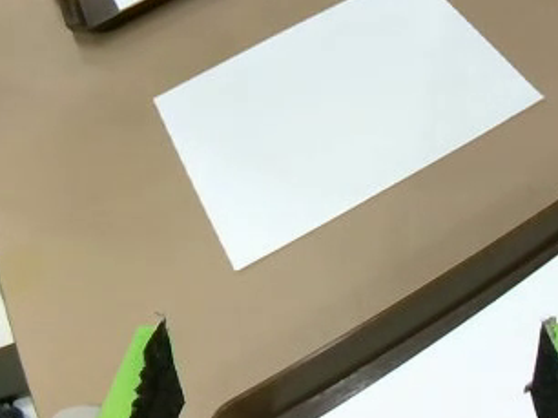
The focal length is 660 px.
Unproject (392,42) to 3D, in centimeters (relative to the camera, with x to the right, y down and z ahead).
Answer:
(10.5, -15.4, 59.1)

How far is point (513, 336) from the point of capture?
429 millimetres

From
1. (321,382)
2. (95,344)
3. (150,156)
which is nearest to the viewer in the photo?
(321,382)

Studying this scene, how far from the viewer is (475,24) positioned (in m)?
0.58

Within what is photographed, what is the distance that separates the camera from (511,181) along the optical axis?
1.618ft

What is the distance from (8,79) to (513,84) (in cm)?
54.0

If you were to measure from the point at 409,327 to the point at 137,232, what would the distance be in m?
0.24

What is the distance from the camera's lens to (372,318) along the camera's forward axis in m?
0.44

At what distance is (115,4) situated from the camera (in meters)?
0.71

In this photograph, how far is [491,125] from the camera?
0.52 m

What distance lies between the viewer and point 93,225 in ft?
1.86

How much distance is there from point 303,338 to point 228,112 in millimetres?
227

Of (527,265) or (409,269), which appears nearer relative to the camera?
(527,265)

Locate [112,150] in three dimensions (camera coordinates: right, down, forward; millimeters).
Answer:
(-158, -53, 606)

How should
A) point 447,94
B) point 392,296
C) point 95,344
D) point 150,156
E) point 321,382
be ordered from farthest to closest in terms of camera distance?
point 150,156 → point 447,94 → point 95,344 → point 392,296 → point 321,382

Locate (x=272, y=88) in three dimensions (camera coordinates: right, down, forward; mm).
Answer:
(-7, -110, 595)

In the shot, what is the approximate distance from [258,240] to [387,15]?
0.845ft

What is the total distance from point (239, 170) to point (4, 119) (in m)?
0.29

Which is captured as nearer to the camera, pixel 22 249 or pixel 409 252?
pixel 409 252

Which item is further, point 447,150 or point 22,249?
point 22,249

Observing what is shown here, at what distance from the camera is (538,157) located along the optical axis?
0.50 metres

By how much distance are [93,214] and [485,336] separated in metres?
0.35

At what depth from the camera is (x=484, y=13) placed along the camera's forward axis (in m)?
0.58
